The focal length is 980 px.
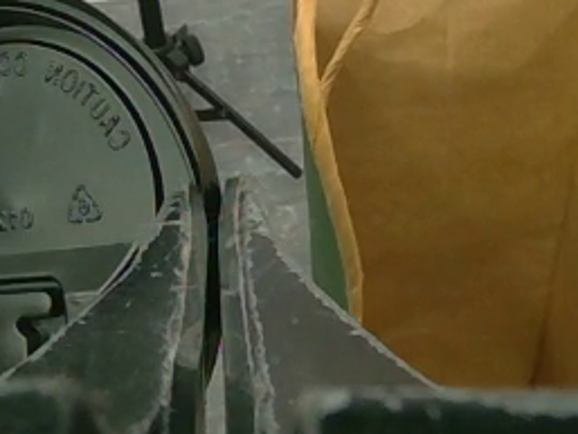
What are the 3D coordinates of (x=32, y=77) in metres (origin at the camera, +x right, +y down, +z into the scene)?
(-0.046, -0.025, 0.169)

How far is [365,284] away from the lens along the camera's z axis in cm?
43.3

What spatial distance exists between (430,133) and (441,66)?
1.26 inches

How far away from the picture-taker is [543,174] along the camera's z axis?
403mm

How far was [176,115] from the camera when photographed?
155 millimetres

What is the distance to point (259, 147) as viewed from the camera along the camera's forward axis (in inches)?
26.12

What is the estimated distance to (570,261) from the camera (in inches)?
16.63

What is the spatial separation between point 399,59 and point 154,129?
7.89 inches

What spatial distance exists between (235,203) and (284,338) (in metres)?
0.049

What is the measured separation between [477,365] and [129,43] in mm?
370

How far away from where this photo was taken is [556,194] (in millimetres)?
413

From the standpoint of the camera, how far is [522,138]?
1.272 ft

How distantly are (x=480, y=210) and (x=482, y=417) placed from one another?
38.7 cm

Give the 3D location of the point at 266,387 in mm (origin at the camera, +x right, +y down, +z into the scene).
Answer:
(-2, 13, 78)

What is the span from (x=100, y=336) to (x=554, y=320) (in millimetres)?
390

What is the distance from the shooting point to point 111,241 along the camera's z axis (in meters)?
0.169

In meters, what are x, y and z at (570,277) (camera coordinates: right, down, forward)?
(0.118, 0.024, 0.425)

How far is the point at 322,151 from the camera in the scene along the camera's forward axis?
10.55 inches
